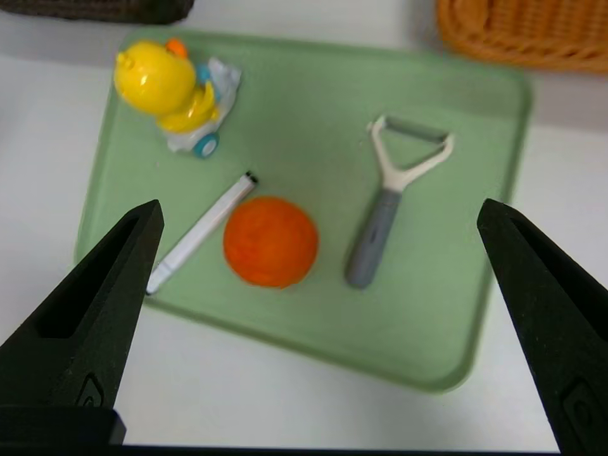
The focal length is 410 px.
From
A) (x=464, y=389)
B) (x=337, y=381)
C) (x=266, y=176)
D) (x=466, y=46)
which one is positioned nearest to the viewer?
(x=466, y=46)

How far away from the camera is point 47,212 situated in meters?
0.433

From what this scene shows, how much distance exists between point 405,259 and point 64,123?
385 mm

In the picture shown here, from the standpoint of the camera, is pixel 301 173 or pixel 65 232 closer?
pixel 301 173

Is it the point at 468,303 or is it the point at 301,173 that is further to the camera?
the point at 301,173

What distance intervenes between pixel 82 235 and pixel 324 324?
0.879ft

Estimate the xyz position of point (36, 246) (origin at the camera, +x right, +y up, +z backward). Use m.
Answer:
(-0.293, -0.020, -0.433)

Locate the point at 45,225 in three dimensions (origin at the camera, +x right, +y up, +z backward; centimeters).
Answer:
(-28.2, 0.2, -43.3)

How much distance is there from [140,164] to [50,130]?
126 millimetres

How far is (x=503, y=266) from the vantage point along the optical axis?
106mm

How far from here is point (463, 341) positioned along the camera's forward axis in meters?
0.332

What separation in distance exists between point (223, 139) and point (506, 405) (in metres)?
0.330

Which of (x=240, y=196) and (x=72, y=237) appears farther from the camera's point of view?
(x=72, y=237)

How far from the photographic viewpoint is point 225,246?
1.028 feet

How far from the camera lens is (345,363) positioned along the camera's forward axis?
0.351 metres

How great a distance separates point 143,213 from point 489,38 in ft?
0.827

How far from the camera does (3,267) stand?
44.1 centimetres

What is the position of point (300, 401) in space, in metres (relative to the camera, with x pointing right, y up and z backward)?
(-0.003, -0.152, -0.358)

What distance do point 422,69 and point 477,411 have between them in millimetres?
283

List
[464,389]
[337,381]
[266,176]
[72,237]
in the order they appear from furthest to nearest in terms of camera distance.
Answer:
[72,237] → [266,176] → [337,381] → [464,389]

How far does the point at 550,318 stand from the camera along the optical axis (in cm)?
8.5

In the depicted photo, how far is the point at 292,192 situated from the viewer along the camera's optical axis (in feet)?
1.220

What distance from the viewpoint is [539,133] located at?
1.098 feet
